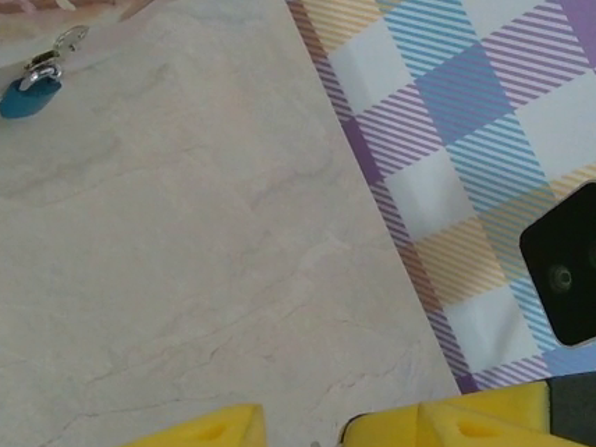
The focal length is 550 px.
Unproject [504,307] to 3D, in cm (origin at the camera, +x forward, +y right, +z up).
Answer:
(62.5, 24.3, -9.8)

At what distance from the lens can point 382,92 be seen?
0.671m

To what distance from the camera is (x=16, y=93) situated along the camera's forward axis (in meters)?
0.274

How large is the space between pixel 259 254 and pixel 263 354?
7.9 centimetres

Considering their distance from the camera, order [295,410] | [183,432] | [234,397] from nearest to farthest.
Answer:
[183,432] → [234,397] → [295,410]

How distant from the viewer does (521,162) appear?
0.593m

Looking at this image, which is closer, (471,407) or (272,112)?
(471,407)

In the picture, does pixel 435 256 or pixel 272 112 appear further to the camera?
pixel 435 256

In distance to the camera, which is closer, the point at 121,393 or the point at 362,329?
the point at 121,393

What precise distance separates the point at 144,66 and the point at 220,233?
136 millimetres

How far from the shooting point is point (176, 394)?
0.317 metres

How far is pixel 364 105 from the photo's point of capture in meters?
0.686

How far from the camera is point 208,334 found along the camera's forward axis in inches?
13.88

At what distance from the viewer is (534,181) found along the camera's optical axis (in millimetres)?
588

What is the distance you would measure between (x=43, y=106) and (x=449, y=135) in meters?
0.447

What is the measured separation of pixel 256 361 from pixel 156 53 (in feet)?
0.795

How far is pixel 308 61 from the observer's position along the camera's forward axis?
0.623m

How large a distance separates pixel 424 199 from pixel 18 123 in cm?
46.7

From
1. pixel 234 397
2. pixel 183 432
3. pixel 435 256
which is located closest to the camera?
pixel 183 432

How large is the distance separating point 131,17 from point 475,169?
1.429ft

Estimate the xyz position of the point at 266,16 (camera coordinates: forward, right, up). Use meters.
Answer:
(0.589, -0.033, 0.222)

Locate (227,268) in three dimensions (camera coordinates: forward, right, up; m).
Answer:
(0.390, -0.049, -0.031)

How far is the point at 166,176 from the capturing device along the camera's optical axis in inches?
15.02
